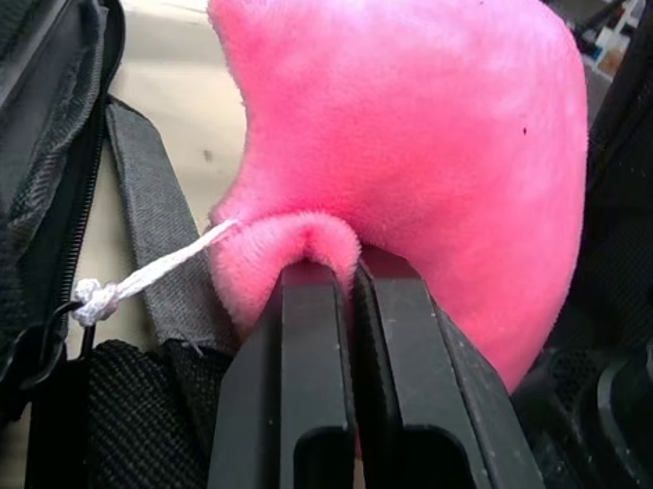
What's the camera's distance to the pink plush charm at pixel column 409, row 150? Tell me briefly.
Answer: Roughly 3.5 inches from the viewpoint.
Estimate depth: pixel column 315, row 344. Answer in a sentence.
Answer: Pixel column 315, row 344 sits about 2.6 inches away.
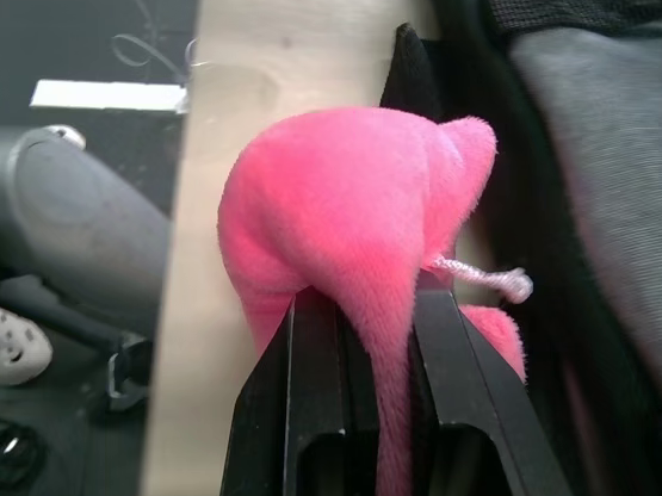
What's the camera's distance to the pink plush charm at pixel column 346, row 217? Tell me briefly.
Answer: Roughly 2.9 inches from the viewpoint.
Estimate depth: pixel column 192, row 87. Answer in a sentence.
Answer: Pixel column 192, row 87 sits about 6.6 inches away.
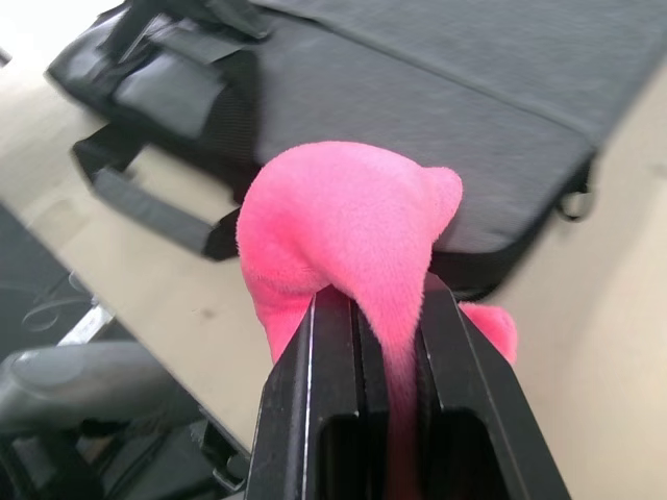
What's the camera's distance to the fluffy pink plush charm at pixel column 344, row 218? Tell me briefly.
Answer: Roughly 2.9 inches from the viewpoint.
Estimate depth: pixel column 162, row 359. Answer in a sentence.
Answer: Pixel column 162, row 359 sits about 8.0 inches away.
